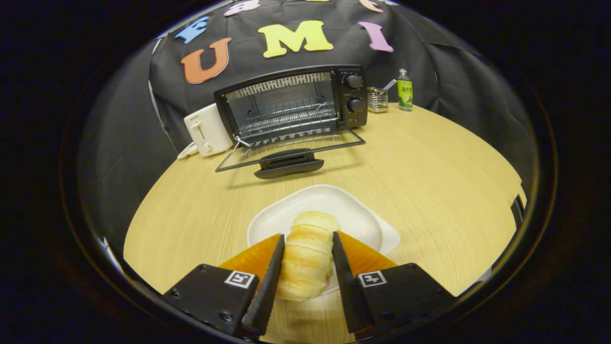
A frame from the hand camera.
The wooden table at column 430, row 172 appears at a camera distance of 198 millimetres.
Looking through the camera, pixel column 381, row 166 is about 239 millimetres away.
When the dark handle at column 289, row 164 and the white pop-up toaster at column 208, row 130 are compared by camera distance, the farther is the white pop-up toaster.
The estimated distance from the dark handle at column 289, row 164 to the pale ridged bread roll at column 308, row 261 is 174 millimetres.
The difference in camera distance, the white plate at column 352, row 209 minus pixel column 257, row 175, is -67 millimetres.
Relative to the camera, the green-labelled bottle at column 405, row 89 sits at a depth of 388 millimetres.
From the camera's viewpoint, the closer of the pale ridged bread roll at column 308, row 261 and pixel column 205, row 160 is the pale ridged bread roll at column 308, row 261.
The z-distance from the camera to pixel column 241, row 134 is 331 millimetres.
